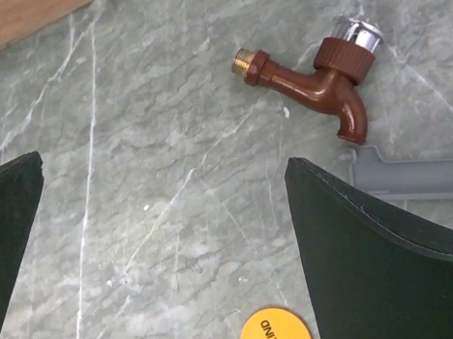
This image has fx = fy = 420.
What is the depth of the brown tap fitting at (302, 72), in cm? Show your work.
Actual size: about 8.9 cm
Opposite edges: (233, 62), (361, 82)
Apparent size = sqrt((361 - 233)^2 + (82 - 62)^2) = 130 px
Depth = focal length * actual size / apparent size = 420 * 8.9 / 130 = 28.8 cm
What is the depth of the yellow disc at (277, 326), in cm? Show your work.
Actual size: about 4.2 cm
Opposite edges: (244, 326), (306, 326)
Apparent size = 306 - 244 = 62 px
Depth = focal length * actual size / apparent size = 420 * 4.2 / 62 = 28.5 cm
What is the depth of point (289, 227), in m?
0.301
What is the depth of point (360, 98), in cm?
29.2
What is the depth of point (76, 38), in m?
0.365
